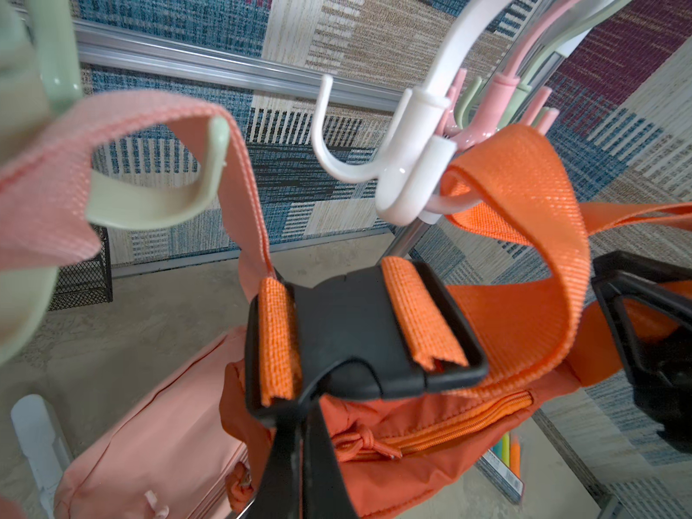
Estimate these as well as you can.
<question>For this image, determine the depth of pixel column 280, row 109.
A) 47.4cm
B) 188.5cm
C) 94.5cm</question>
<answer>A) 47.4cm</answer>
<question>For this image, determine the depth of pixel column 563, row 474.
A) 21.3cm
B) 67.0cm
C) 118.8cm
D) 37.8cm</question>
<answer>B) 67.0cm</answer>
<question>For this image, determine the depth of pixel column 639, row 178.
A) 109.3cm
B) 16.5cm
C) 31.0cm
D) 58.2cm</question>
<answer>D) 58.2cm</answer>
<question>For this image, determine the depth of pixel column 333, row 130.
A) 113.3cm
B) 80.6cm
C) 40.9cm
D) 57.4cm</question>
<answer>D) 57.4cm</answer>
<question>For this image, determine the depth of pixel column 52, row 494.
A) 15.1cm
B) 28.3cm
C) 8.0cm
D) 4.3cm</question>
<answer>B) 28.3cm</answer>
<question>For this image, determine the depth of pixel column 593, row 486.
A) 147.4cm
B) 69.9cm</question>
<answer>B) 69.9cm</answer>
